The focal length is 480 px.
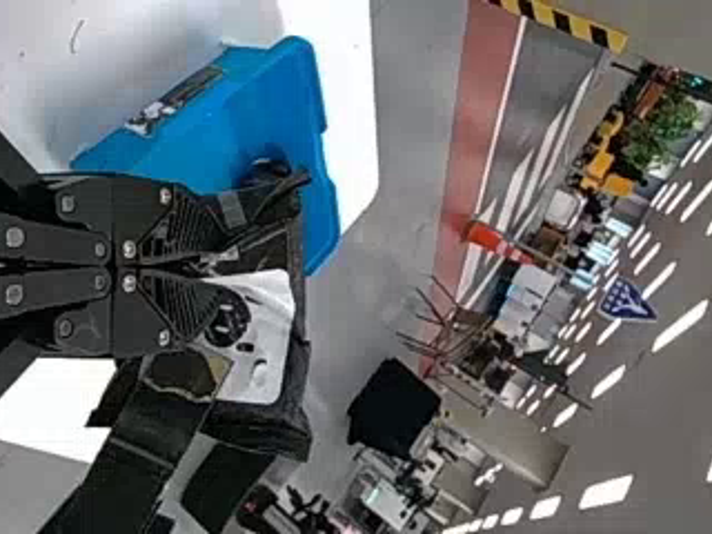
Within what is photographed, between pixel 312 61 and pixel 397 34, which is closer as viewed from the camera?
pixel 312 61

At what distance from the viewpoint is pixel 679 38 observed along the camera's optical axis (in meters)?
1.970

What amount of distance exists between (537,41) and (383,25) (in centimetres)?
218.4

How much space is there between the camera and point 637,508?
3.800 meters

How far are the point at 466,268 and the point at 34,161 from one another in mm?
5609

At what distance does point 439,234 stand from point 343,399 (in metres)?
1.770

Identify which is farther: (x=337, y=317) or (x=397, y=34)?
(x=337, y=317)

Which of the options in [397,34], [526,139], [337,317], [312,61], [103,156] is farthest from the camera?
[526,139]

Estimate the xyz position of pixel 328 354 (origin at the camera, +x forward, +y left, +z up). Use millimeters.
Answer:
(3539, 200, -644)

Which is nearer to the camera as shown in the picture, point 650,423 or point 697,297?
point 650,423

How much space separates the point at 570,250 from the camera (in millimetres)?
8326

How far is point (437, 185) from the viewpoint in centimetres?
358.4

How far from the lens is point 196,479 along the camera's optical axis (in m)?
2.325

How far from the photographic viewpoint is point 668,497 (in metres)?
3.502

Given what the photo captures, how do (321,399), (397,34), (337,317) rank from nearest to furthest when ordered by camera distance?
(397,34)
(337,317)
(321,399)

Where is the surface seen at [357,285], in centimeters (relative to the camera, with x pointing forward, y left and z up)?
(330.4, -1.1, -12.9)

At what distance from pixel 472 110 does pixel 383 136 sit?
1.190 metres

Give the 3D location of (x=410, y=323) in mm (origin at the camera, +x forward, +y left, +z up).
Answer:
(5178, -591, -612)

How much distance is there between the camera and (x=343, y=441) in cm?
520.8

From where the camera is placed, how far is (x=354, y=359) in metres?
4.185

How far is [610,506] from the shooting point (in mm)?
4188

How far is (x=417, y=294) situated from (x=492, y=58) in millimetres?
2339

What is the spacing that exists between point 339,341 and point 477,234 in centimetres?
216.3
